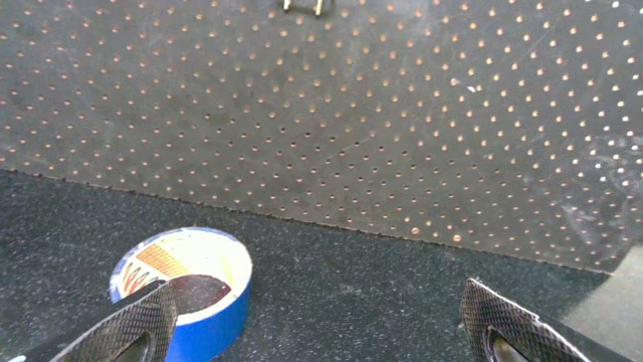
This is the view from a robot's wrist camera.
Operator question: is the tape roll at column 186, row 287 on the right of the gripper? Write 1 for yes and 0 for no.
0

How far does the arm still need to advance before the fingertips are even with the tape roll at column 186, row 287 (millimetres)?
115

